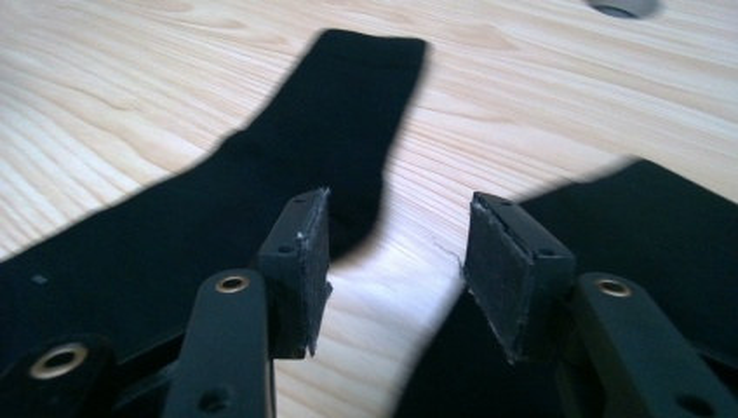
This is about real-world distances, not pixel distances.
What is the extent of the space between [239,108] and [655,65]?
0.236 metres

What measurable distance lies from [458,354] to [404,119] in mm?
117

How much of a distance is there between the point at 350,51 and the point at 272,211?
121 millimetres

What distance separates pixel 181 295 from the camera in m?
0.144

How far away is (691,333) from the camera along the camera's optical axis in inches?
4.79

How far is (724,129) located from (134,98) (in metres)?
0.309

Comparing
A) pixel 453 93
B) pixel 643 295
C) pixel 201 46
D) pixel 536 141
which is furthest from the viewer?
pixel 201 46

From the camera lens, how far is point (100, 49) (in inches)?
9.50

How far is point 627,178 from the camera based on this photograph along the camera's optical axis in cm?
17.0

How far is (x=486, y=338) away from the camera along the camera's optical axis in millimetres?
132

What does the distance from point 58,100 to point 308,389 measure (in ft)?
0.713

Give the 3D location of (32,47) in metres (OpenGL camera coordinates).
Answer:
(-0.218, 0.104, -0.245)

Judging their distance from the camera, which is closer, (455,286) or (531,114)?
(455,286)

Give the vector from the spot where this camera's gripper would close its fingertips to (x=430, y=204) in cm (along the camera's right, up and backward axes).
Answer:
(1.8, 0.8, -5.3)

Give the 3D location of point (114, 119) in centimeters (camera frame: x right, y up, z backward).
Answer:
(-13.7, 4.8, -20.3)

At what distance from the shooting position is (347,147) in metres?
0.186

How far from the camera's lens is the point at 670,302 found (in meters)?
0.137

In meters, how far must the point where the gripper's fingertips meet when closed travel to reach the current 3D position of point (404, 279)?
0.040

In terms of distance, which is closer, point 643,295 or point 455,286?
point 643,295

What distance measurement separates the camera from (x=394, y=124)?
194 mm

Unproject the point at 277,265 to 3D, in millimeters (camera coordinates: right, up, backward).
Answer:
(-17, -11, -73)

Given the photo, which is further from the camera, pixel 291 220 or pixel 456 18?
pixel 456 18

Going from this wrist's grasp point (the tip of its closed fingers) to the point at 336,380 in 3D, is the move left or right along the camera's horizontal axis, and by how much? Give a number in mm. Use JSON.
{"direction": "left", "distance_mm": 19}

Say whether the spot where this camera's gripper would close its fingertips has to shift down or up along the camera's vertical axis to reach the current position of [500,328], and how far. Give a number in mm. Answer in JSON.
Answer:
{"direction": "down", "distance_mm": 19}

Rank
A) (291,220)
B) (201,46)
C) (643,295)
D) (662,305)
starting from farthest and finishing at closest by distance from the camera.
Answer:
(201,46), (662,305), (291,220), (643,295)

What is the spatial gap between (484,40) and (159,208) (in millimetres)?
205

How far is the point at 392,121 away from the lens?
7.69 inches
